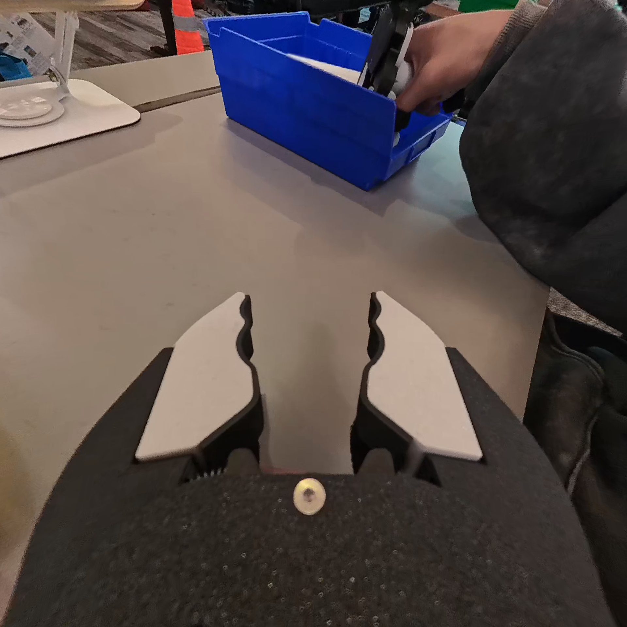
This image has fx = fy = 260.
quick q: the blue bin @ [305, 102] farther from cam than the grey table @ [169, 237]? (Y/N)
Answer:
Y
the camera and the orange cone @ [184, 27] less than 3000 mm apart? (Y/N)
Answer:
Y
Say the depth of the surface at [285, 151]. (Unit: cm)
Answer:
It's 38 cm away.
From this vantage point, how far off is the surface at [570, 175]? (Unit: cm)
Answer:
It's roughly 24 cm from the lens.
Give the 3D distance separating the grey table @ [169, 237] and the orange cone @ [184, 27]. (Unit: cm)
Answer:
It's about 192 cm.
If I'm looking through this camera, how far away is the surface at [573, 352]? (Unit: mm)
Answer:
That's 294 mm.
